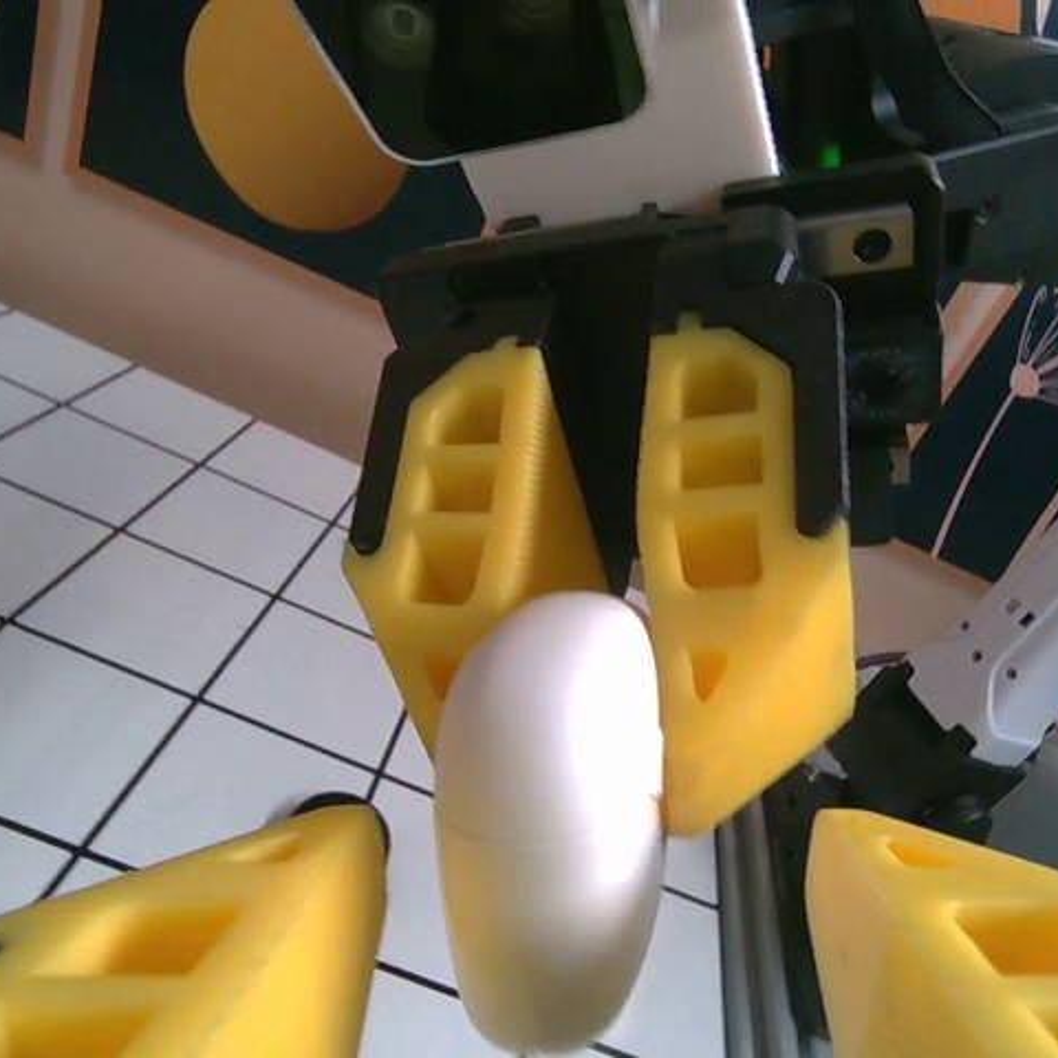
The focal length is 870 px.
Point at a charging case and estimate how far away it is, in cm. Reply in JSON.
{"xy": [554, 838], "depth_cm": 8.0}
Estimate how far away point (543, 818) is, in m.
0.080
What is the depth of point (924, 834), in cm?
8.4
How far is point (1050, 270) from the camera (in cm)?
24.0
